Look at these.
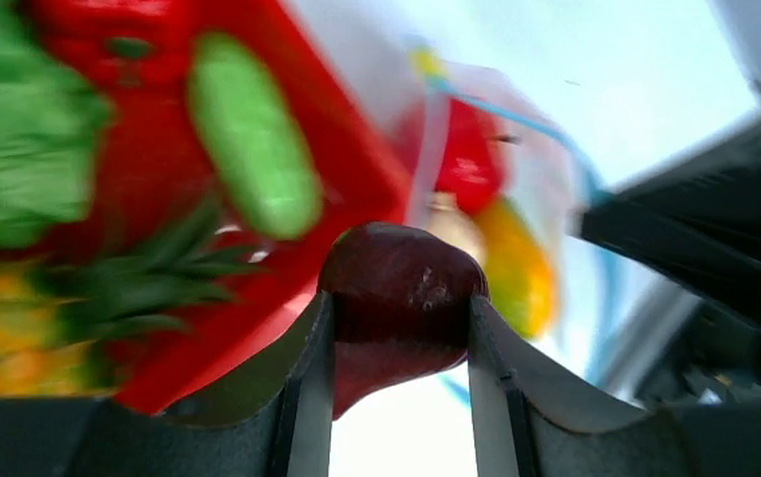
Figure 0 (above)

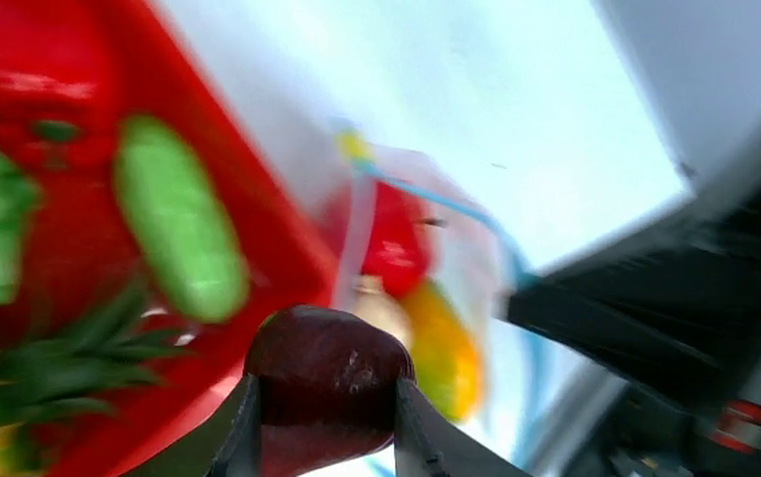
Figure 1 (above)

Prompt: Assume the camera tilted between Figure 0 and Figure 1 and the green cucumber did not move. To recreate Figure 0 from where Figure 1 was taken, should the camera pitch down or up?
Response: down

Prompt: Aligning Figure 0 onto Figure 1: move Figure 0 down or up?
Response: down

